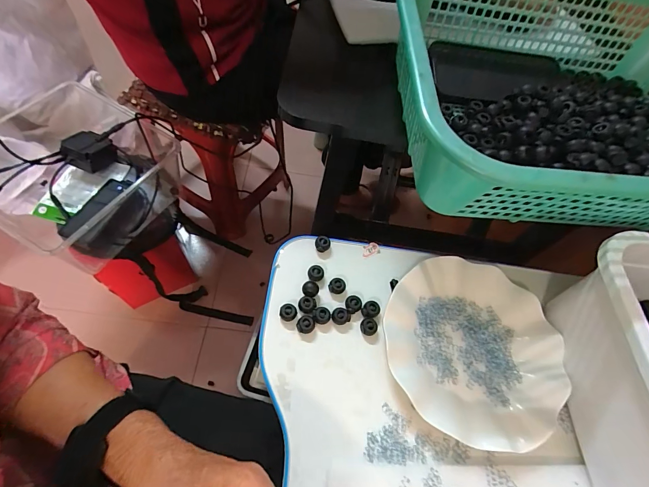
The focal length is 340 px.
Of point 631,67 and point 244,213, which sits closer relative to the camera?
point 631,67

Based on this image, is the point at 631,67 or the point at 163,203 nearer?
the point at 631,67

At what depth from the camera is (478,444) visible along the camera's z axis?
0.298 metres

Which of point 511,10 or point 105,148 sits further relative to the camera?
point 105,148

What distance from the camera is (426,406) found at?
0.313m

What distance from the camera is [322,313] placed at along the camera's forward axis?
1.150ft

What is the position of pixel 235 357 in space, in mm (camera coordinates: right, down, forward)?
(-252, 325, 958)

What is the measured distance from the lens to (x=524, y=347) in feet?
1.187

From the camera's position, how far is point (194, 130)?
0.755 meters

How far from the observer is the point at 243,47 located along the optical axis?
712 millimetres

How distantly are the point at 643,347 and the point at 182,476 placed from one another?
34.3 centimetres

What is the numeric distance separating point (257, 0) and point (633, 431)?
77.3 cm

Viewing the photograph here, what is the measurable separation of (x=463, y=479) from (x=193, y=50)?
0.700 m

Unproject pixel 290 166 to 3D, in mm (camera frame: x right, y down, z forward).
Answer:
(-130, -293, 1284)

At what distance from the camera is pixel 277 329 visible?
1.132 ft

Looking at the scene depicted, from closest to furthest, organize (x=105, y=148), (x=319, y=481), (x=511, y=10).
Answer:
(x=319, y=481) < (x=511, y=10) < (x=105, y=148)

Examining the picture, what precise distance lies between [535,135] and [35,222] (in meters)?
0.970

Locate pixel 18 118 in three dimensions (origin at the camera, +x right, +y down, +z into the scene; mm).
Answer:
(-1023, -418, 1126)

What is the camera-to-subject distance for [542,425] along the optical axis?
1.007ft

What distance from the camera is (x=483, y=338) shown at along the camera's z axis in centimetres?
35.7

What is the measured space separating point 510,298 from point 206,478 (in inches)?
13.41

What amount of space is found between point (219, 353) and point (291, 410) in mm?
718

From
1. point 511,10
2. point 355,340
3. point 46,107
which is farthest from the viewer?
point 46,107
